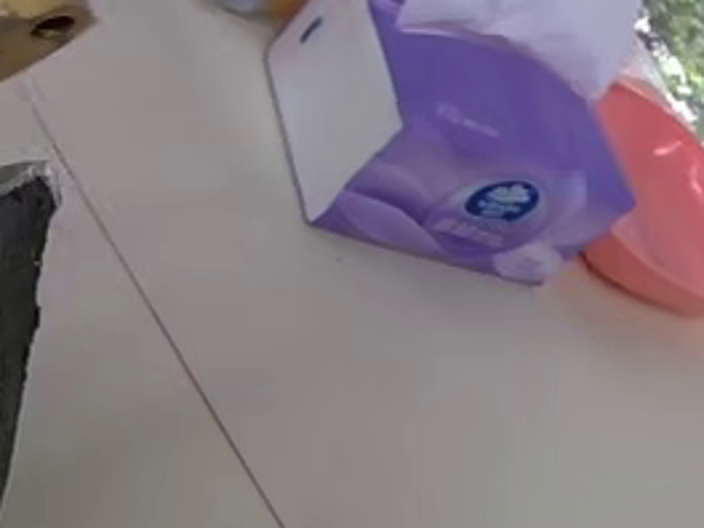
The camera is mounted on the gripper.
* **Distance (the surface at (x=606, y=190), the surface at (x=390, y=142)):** 10.1 cm
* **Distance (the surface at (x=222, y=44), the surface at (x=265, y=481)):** 19.6 cm
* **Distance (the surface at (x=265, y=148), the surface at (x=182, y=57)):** 5.1 cm
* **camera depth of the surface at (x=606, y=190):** 41.4 cm
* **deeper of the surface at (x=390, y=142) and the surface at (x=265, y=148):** the surface at (x=265, y=148)
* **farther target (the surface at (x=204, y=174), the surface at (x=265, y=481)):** the surface at (x=204, y=174)
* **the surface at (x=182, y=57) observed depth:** 41.6 cm
